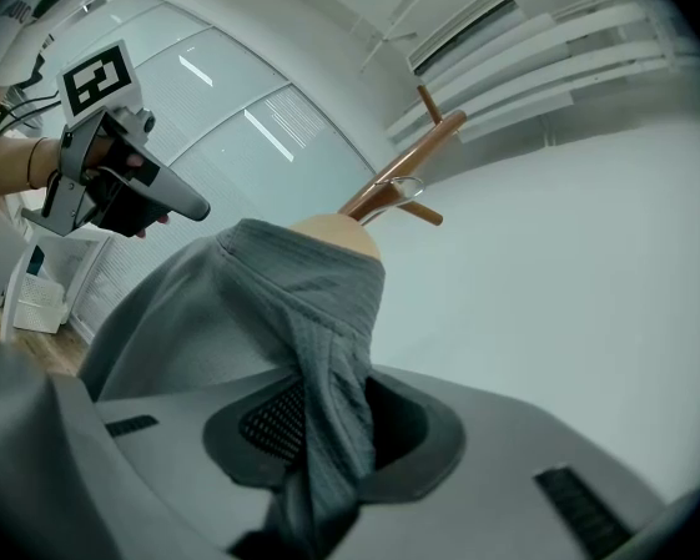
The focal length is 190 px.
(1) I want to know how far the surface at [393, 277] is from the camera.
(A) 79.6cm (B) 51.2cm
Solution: (A) 79.6cm
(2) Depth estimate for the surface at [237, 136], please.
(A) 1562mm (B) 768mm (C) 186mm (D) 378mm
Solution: (B) 768mm
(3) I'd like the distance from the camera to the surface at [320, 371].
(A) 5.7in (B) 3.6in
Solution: (B) 3.6in
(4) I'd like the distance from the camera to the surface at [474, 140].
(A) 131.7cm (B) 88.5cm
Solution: (B) 88.5cm
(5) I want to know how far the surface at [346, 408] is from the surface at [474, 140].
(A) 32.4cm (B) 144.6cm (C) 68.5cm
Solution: (B) 144.6cm
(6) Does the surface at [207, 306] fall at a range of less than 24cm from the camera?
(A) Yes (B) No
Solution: (A) Yes
